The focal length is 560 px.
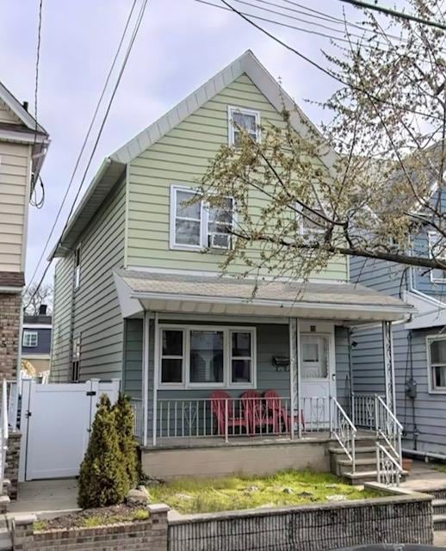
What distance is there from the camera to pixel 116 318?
11.3 metres

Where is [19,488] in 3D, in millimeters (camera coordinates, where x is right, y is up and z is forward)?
(-3178, -3326, 8781)

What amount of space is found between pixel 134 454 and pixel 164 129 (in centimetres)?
669

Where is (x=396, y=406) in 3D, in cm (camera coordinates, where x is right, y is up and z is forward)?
(422, -319, 1368)

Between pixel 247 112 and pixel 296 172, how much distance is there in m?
5.62

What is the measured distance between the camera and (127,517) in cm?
635

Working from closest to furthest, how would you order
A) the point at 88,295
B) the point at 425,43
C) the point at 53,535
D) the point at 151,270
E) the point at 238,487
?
the point at 53,535, the point at 425,43, the point at 238,487, the point at 151,270, the point at 88,295

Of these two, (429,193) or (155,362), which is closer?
(429,193)

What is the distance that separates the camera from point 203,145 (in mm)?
12047

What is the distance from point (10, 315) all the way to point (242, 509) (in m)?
4.75

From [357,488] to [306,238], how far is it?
4.26 m

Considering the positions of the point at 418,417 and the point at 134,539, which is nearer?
the point at 134,539

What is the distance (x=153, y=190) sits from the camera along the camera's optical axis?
447 inches

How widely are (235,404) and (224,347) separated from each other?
1144mm

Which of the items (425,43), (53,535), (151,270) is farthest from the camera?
(151,270)

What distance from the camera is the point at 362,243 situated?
23.9 feet

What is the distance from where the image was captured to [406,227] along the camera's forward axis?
7.67 metres

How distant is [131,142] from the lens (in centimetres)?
1119

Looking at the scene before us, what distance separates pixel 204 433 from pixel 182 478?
1.45m

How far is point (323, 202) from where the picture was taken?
26.1ft

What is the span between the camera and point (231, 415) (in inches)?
430

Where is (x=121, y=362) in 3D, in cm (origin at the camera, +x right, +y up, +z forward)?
(-189, -163, 1048)

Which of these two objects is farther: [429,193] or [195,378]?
[195,378]
